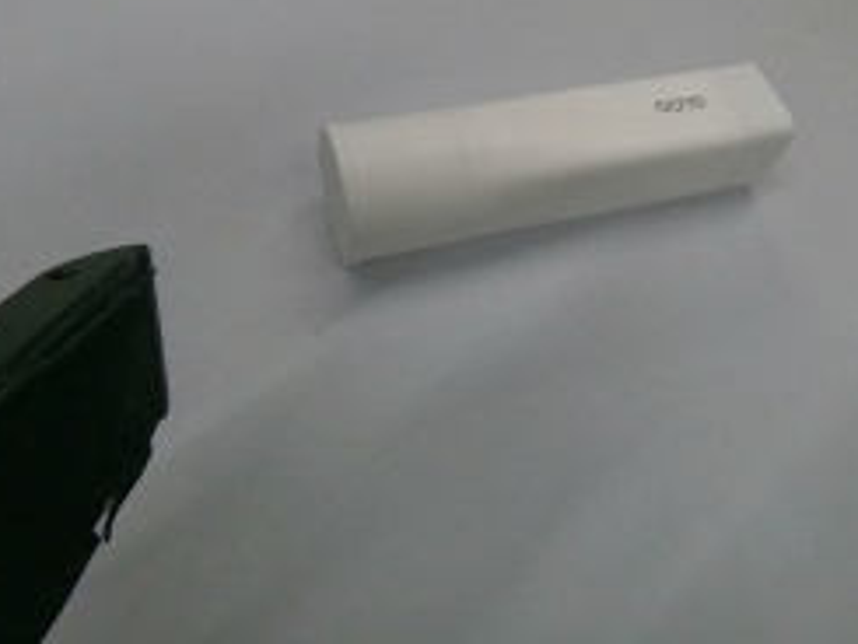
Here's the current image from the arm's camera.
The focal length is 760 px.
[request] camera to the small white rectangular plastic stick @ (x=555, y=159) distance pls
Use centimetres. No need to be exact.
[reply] I'd say 14 cm.
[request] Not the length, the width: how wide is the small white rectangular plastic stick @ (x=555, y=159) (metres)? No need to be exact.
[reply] The small white rectangular plastic stick @ (x=555, y=159): about 0.02 m.
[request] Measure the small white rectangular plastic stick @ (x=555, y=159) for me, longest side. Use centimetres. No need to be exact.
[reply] 9 cm, roughly.
